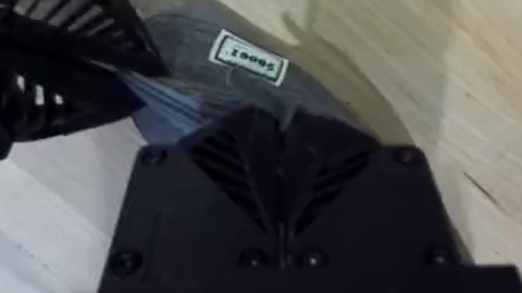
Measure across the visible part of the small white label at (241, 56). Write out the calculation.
Actual span ≈ 3.9 cm
Edges: (212, 42), (284, 78)
Span in the image = √((284 - 212)² + (78 - 42)²) = 80 px
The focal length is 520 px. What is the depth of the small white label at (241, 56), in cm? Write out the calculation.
Depth = focal length · actual span / span in the image = 520 · 3.9 / 80 = 25.4 cm
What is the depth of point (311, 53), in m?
0.29
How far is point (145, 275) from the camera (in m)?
0.12
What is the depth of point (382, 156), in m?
0.17
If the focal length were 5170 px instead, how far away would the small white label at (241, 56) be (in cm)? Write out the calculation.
Depth = focal length · actual span / span in the image = 5170 · 3.9 / 80 = 252.0 cm
